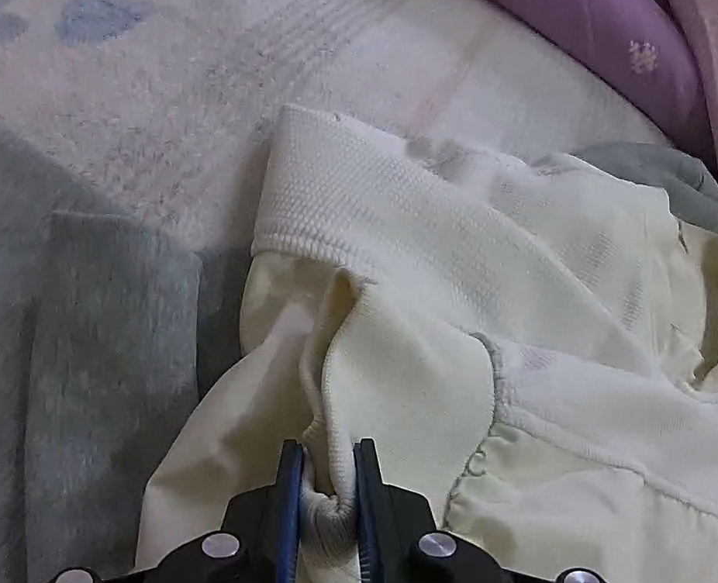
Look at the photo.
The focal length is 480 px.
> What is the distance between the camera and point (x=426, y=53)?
0.296 m
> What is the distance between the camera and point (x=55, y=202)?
0.165 m
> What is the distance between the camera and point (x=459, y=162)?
0.231 m
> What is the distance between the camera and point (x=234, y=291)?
0.175 m
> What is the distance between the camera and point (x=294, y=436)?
0.124 m
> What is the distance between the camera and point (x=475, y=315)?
0.170 m
